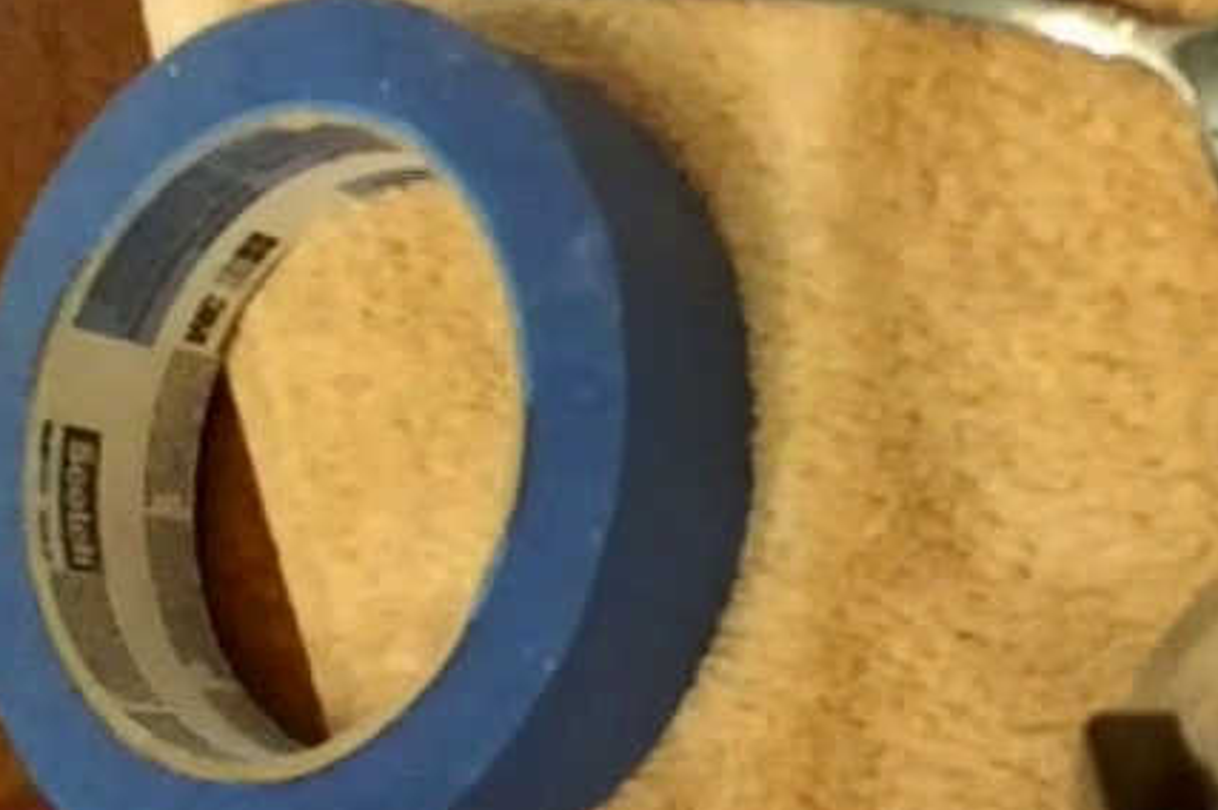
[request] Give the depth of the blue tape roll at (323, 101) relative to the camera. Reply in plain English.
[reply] The estimated depth of the blue tape roll at (323, 101) from the camera is 248 mm.
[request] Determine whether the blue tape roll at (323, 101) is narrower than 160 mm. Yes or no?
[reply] yes
